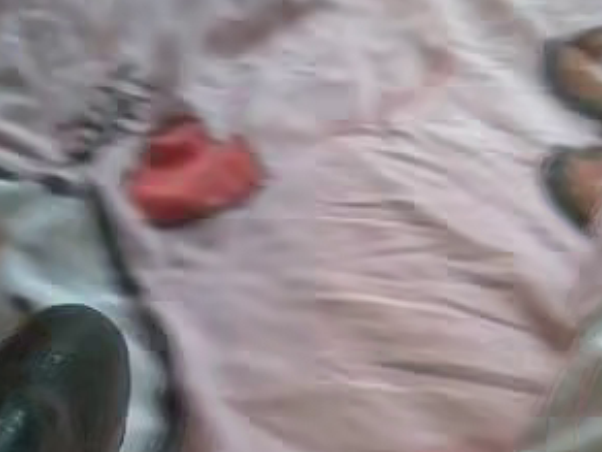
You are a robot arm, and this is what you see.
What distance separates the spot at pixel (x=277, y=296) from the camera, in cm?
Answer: 31.2 cm.
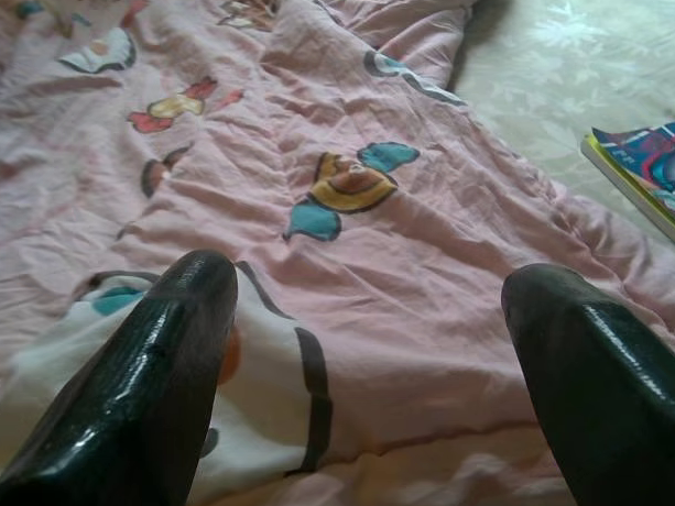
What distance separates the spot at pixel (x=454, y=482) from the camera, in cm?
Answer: 20.6 cm.
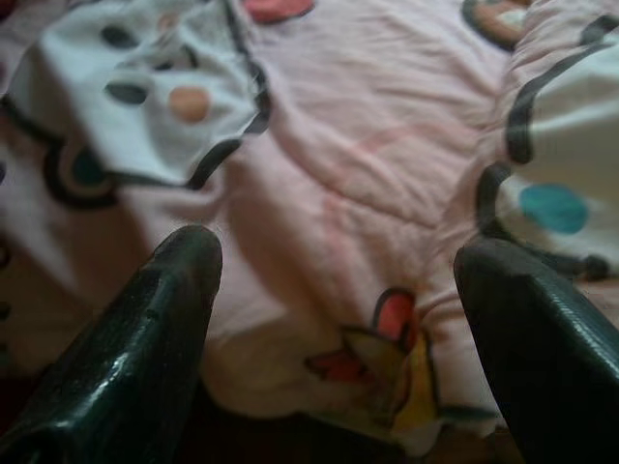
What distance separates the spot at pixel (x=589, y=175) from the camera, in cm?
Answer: 17.4 cm.
